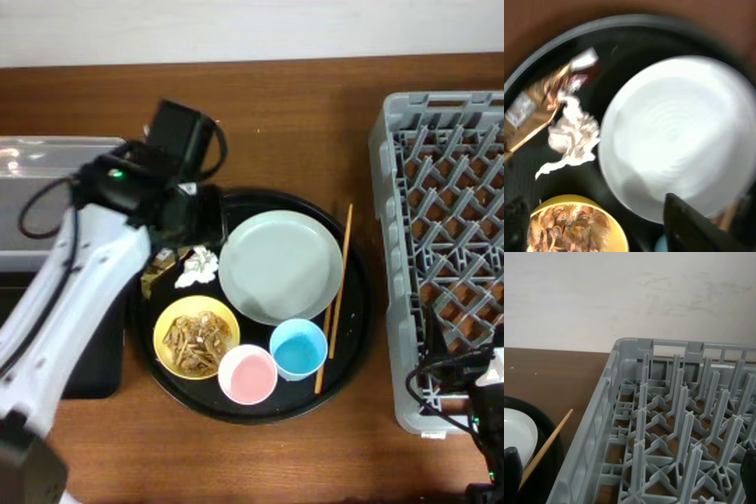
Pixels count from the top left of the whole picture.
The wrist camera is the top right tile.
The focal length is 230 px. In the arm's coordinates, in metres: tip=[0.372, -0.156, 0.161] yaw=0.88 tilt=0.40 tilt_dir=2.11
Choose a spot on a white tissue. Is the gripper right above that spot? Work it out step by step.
White tissue: pixel (573, 136)
Spot straight below the gripper: (578, 149)
Offset right in the image ≈ -0.005 m
Offset up in the image ≈ 0.013 m
Image right, in the arm's axes = (cos(yaw), sin(yaw)) = (cos(0.88), sin(0.88)) = (0.637, 0.771)
Image up, in the arm's axes = (-sin(yaw), cos(yaw)) = (-0.771, 0.637)
Move = offset right × image right + offset up × image up = -0.005 × (0.637, 0.771) + 0.013 × (-0.771, 0.637) = (-0.013, 0.004) m
Goal = tip + move = (0.372, -0.156) + (-0.013, 0.004) = (0.359, -0.152) m
Length of the move = √((-0.013)² + 0.004²) = 0.014 m
Lined up (within 0.02 m)? 0.014 < 0.02, so yes
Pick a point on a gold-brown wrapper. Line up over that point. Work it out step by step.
Gold-brown wrapper: pixel (526, 120)
Spot straight below the gripper: (578, 149)
Offset right in the image ≈ -0.051 m
Offset up in the image ≈ 0.028 m
Image right, in the arm's axes = (cos(yaw), sin(yaw)) = (cos(0.88), sin(0.88)) = (0.637, 0.771)
Image up, in the arm's axes = (-sin(yaw), cos(yaw)) = (-0.771, 0.637)
Move = offset right × image right + offset up × image up = -0.051 × (0.637, 0.771) + 0.028 × (-0.771, 0.637) = (-0.054, -0.021) m
Goal = tip + move = (0.372, -0.156) + (-0.054, -0.021) = (0.318, -0.177) m
Length of the move = √((-0.054)² + (-0.021)²) = 0.058 m
Lined up already (within 0.02 m)? 0.058 ≥ 0.02, so no
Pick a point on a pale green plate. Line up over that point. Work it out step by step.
Pale green plate: pixel (682, 136)
Spot straight below the gripper: (578, 149)
Offset right in the image ≈ 0.122 m
Offset up in the image ≈ 0.008 m
Image right, in the arm's axes = (cos(yaw), sin(yaw)) = (cos(0.88), sin(0.88)) = (0.637, 0.771)
Image up, in the arm's axes = (-sin(yaw), cos(yaw)) = (-0.771, 0.637)
Move = offset right × image right + offset up × image up = 0.122 × (0.637, 0.771) + 0.008 × (-0.771, 0.637) = (0.072, 0.099) m
Goal = tip + move = (0.372, -0.156) + (0.072, 0.099) = (0.444, -0.057) m
Length of the move = √(0.072² + 0.099²) = 0.122 m
Lined up already (within 0.02 m)? 0.122 ≥ 0.02, so no
